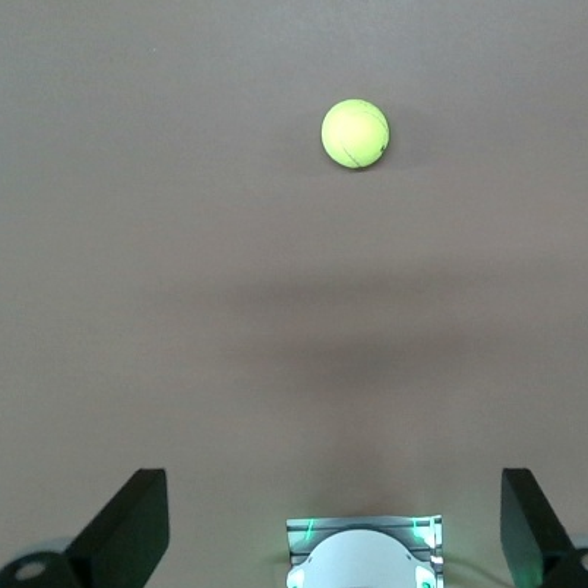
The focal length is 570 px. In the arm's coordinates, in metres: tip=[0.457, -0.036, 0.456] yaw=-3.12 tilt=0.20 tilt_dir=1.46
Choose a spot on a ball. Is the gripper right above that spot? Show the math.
Ball: pixel (356, 132)
Going straight down, the gripper lands at: (372, 202)
Gap right in the image: about -0.013 m
Gap up in the image: about 0.076 m
Image right, in the arm's axes = (cos(yaw), sin(yaw)) = (cos(-3.12), sin(-3.12)) = (-1.000, -0.022)
Image up, in the arm's axes = (-sin(yaw), cos(yaw)) = (0.022, -1.000)
Move = gap right * image right + gap up * image up = -0.013 * (-1.000, -0.022) + 0.076 * (0.022, -1.000) = (0.015, -0.076) m
Goal = tip + move = (0.457, -0.036) + (0.015, -0.076) = (0.472, -0.112) m
Length of the move = sqrt(0.015^2 + (-0.076)^2) = 0.077 m
Lined up (within 0.02 m)? 0.077 >= 0.02, so no
